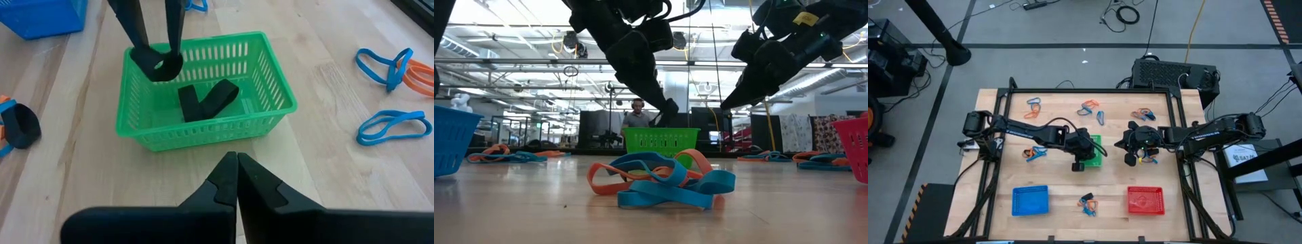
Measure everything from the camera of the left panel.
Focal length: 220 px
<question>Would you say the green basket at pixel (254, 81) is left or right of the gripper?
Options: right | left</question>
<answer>right</answer>
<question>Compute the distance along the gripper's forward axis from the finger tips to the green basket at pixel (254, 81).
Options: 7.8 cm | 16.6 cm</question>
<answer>16.6 cm</answer>
